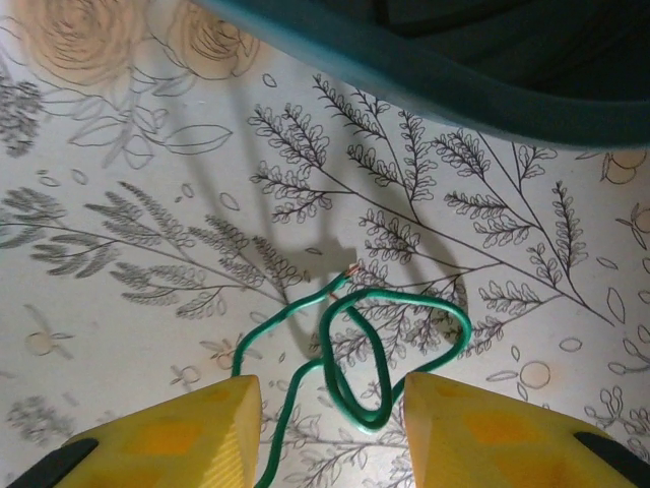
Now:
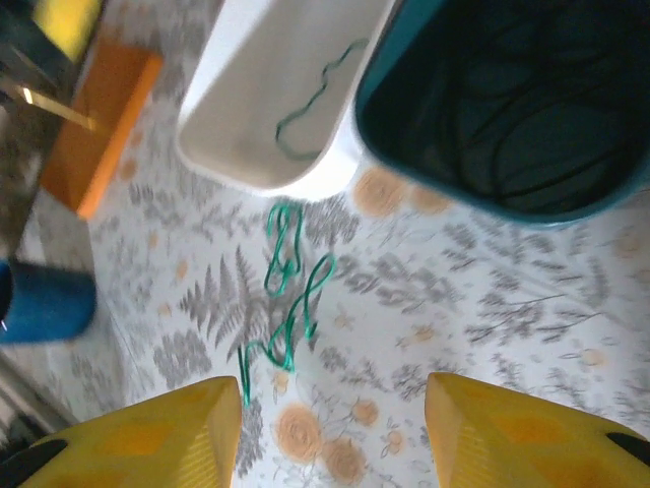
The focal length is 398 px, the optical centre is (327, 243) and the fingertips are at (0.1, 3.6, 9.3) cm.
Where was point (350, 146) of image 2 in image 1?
out of view
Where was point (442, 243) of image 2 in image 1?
[251, 155]
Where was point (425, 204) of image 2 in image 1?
[204, 52]
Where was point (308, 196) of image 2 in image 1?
out of view
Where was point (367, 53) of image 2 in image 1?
out of view
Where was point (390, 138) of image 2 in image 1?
out of view
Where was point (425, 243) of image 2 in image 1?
[211, 155]
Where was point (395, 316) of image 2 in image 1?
[164, 323]
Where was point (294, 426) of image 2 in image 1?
out of view
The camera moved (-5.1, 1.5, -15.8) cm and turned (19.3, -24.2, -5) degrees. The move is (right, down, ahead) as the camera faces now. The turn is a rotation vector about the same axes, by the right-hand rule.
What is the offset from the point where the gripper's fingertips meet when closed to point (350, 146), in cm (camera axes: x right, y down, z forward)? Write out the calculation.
In image 1: out of view, so can't triangulate
Estimated depth ≈ 27.9 cm
Right of the camera = (x - centre x) × depth / focal length = (350 - 327) × 27.9 / 398 = 1.6 cm
Down from the camera = (y - centre y) × depth / focal length = (146 - 243) × 27.9 / 398 = -6.8 cm
Offset = (right, down, depth) - fingertips = (1.6, -6.8, 27.9) - (0.1, 3.6, 9.3) = (1.5, -10.4, 18.6) cm
Would the fingertips close on that exact spot? no
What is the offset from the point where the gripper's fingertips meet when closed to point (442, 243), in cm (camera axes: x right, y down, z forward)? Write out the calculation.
In image 1: (251, 155)
Lens distortion: small
Without the rotation = (251, 155) rotated by (-19.3, 24.2, 5) degrees = (425, 294)
Parallax in y = 294 - 243 = 51 px
Pixels from centre = 294 - 243 = 51 px
Depth = (focal length × move down - pixels from centre × move ahead) / parallax = (398 × 1.5 - 51 × (-15.8)) / 51 = (597 - (-805.8)) / 51 = 1402.8 / 51 = 27.5 cm
Right of the camera = (x - centre x) × depth / focal length = (442 - 327) × 27.5 / 398 = 7.9 cm
Down from the camera = (y - centre y) × depth / focal length = (243 - 243) × 27.5 / 398 = 0.0 cm
Offset = (right, down, depth) - fingertips = (7.9, 0.0, 27.5) - (0.1, 3.6, 9.3) = (7.8, -3.6, 18.2) cm
Would the fingertips close on that exact spot? no
